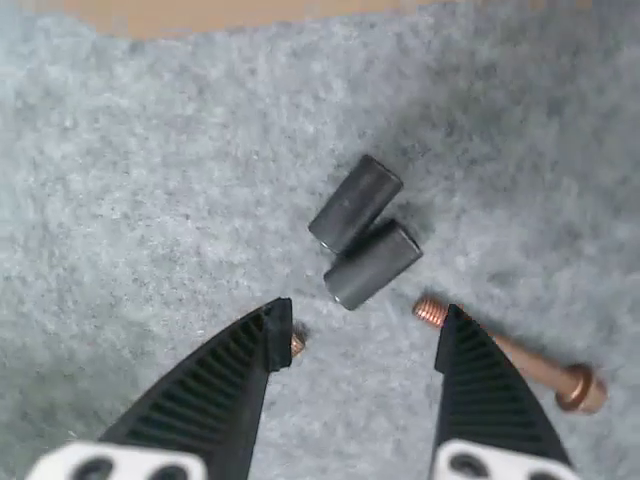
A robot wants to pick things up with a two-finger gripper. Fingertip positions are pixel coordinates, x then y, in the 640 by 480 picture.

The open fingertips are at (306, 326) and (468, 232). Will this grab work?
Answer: Yes

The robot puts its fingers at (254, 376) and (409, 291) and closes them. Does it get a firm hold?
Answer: No

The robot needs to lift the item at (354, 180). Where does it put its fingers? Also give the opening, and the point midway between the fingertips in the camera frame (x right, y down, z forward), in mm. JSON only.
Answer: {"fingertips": [[283, 226], [449, 235]], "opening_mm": 62, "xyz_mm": [14, -4, 171]}

